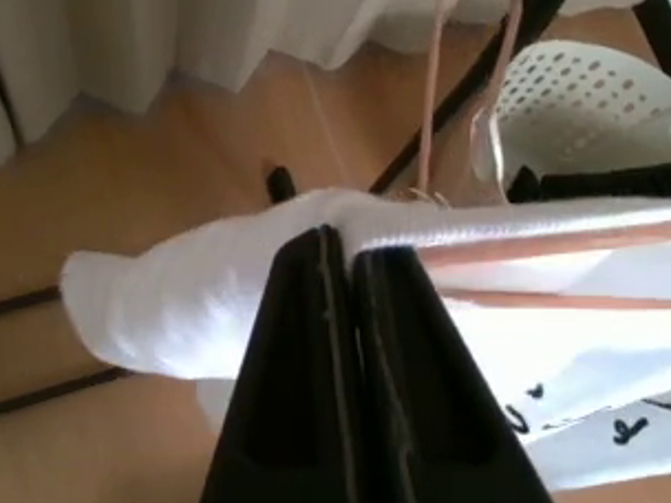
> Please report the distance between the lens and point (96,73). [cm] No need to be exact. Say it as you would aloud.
One hundred twenty centimetres
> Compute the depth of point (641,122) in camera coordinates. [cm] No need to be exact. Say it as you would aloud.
One hundred thirty-five centimetres
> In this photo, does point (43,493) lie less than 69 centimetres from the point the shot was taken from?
No
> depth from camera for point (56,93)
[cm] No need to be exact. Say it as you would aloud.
One hundred nineteen centimetres
